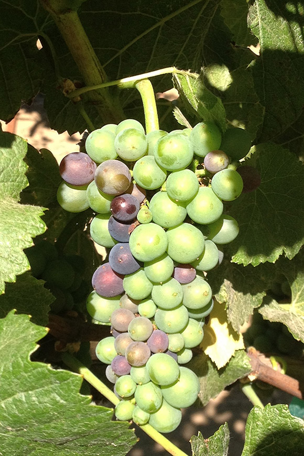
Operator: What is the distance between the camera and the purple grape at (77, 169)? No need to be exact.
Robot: 0.25 m.
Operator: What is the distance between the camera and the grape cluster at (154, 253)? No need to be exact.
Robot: 0.24 m.
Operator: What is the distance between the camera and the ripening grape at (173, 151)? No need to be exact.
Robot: 0.23 m.
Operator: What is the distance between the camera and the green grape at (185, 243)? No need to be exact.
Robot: 0.24 m.
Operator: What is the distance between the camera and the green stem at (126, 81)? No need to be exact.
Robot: 0.27 m.
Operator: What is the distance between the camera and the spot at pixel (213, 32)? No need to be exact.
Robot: 0.31 m.
